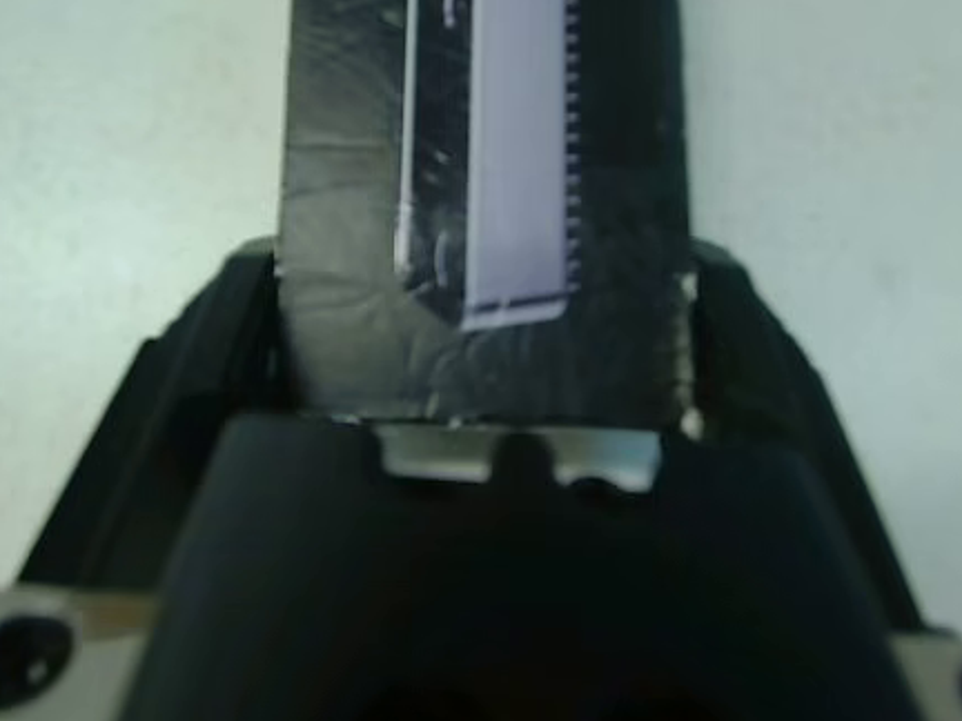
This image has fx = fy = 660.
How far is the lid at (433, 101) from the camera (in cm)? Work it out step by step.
Actual size ≈ 5.6 cm
Edge pixels: (288, 101), (680, 101)
Size in the image = 680 − 288 = 392 px
Depth = focal length × actual size ÷ size in the image = 660 × 5.6 ÷ 392 = 9.4 cm
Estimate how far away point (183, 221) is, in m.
0.108
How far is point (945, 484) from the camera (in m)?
0.119
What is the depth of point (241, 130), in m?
0.112
